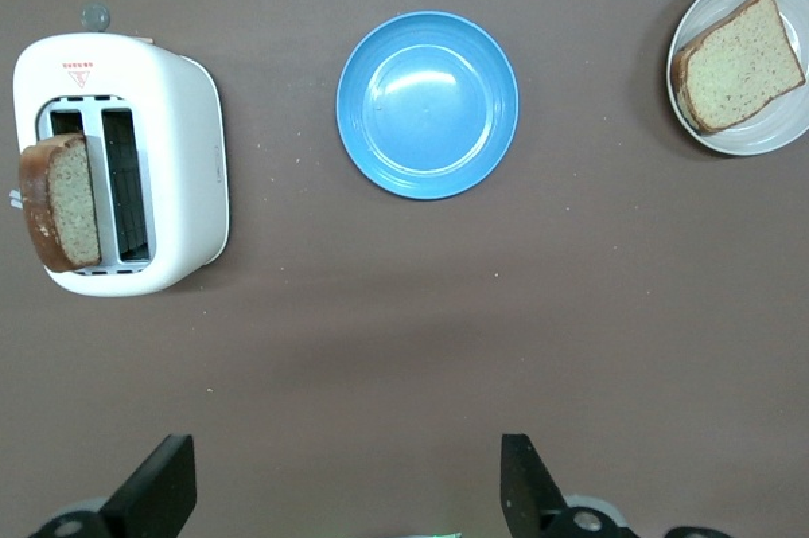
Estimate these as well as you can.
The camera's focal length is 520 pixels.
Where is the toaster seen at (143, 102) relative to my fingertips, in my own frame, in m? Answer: 0.187 meters left / 0.159 meters up / 0.275 meters forward
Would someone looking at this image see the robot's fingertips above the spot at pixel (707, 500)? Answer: yes
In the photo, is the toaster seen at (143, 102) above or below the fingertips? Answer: above
